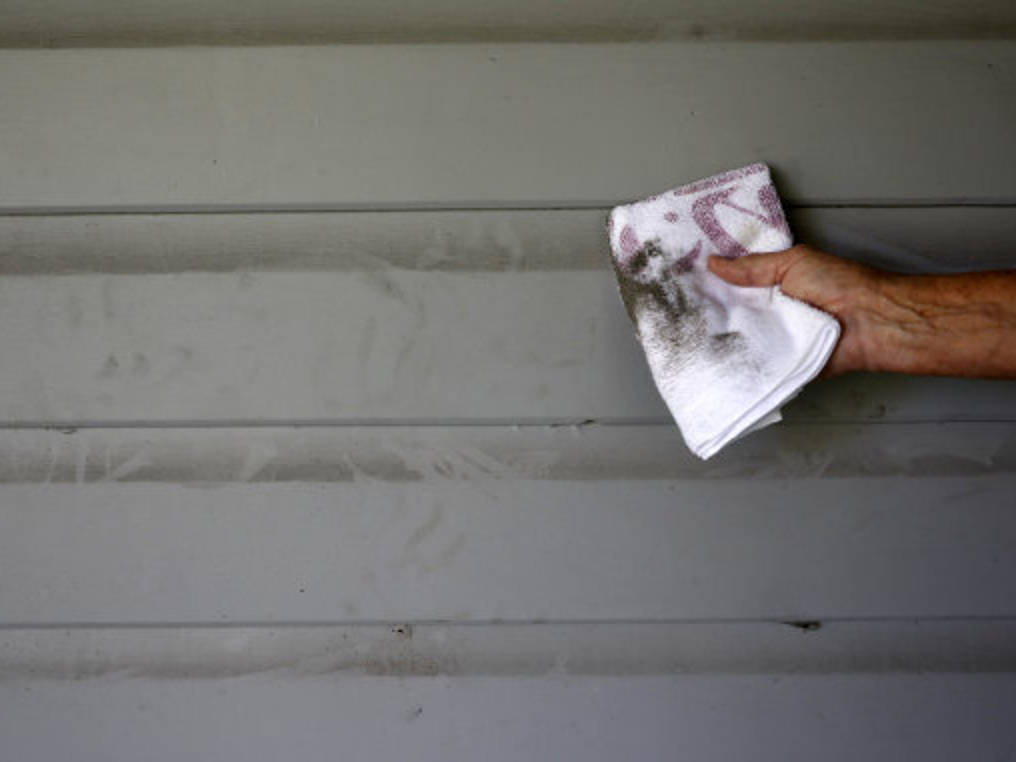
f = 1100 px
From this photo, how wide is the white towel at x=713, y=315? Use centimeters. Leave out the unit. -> 13.4
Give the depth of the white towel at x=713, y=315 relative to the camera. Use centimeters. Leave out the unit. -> 76.0
